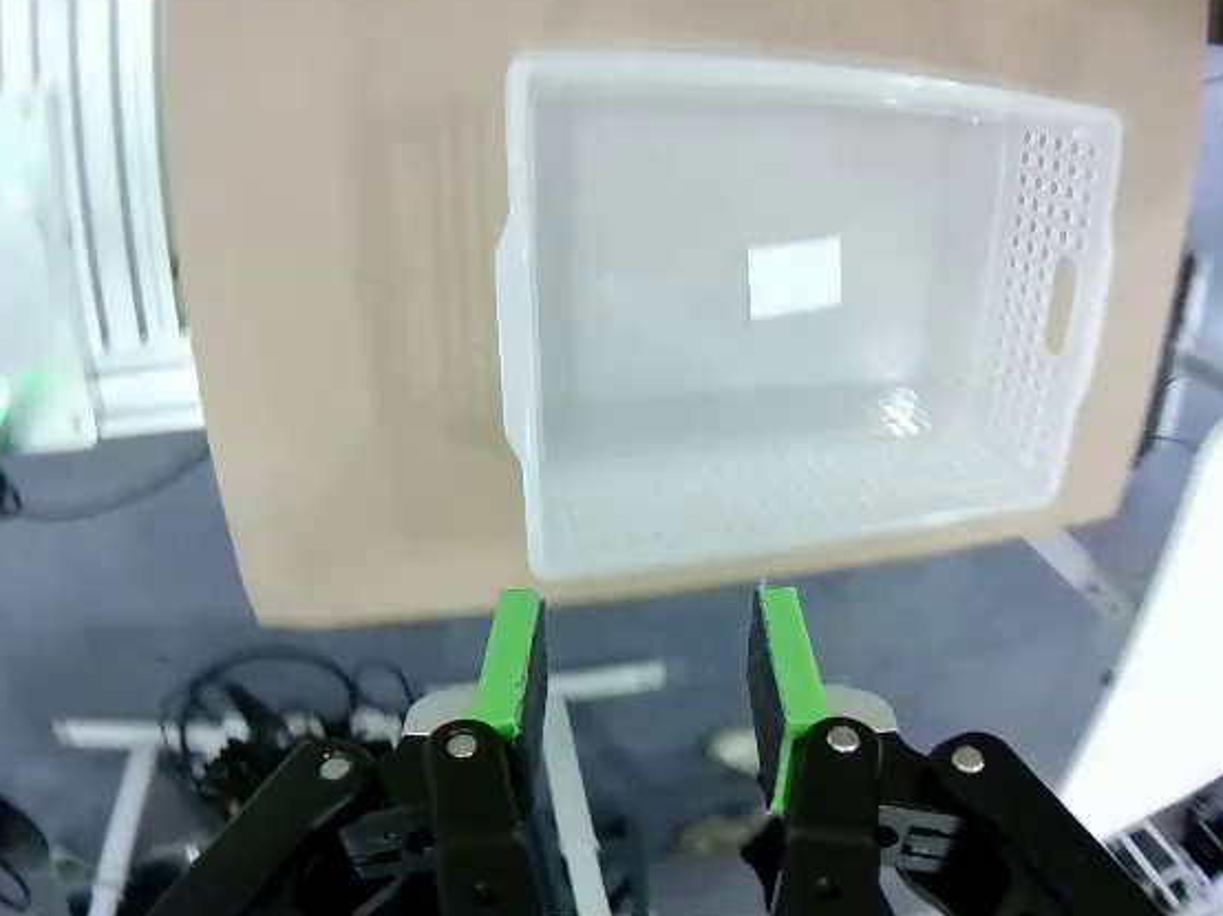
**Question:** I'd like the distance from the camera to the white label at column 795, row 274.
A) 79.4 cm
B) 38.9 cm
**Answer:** B)

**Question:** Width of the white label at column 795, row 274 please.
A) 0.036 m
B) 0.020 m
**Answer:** A)

